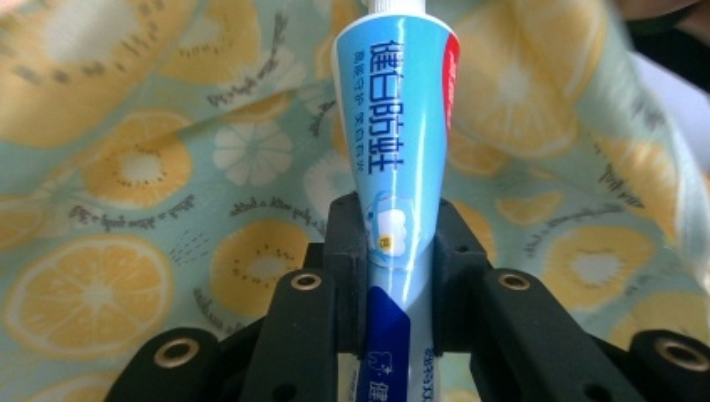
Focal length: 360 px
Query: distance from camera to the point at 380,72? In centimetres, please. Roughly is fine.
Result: approx. 9 cm
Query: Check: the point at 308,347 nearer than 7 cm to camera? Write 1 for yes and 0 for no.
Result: 1
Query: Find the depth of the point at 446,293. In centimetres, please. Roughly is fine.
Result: approx. 8 cm
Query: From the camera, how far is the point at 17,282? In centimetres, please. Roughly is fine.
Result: approx. 14 cm
